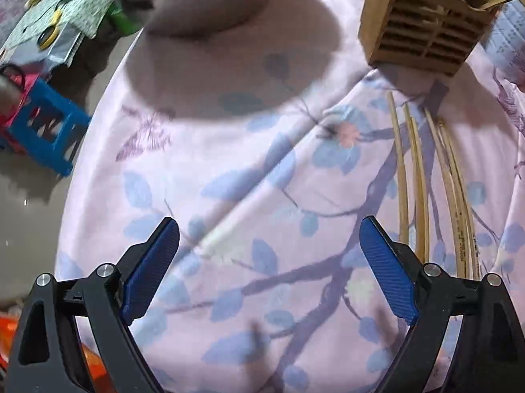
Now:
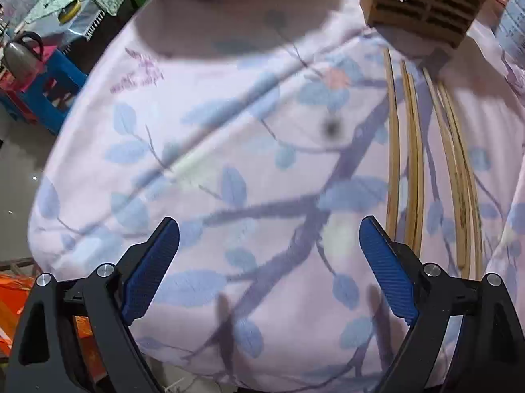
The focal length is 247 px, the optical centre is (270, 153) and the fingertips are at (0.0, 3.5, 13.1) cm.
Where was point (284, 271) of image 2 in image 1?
[318, 323]
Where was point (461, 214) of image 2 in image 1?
[461, 249]
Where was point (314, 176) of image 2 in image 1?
[336, 238]
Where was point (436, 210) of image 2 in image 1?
[439, 249]
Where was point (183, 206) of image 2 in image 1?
[221, 280]
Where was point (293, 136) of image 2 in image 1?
[314, 202]
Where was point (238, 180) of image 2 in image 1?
[268, 251]
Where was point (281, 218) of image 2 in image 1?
[312, 280]
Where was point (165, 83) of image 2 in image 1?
[174, 149]
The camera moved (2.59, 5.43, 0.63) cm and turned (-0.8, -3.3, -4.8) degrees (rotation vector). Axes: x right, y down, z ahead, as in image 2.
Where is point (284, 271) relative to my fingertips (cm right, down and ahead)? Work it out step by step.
In image 1: (318, 323)
Lens distortion: too large to triangulate
Depth ~ 14.8 cm
Right of the camera ~ 0.9 cm
Down from the camera ~ 7.8 cm
From the fingertips = (right, down, depth) - fingertips = (0.9, 7.8, 14.8) - (0.0, 3.5, 13.1) = (0.9, 4.3, 1.7) cm
Would closing now pinch that exact spot? no
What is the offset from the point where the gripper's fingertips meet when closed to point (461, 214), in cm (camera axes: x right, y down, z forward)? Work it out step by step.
In image 1: (461, 249)
Lens distortion: too large to triangulate
Depth ~ 15.8 cm
Right of the camera ~ 16.2 cm
Down from the camera ~ 5.2 cm
From the fingertips = (right, down, depth) - fingertips = (16.2, 5.2, 15.8) - (0.0, 3.5, 13.1) = (16.2, 1.7, 2.7) cm
Would closing now pinch that exact spot? no
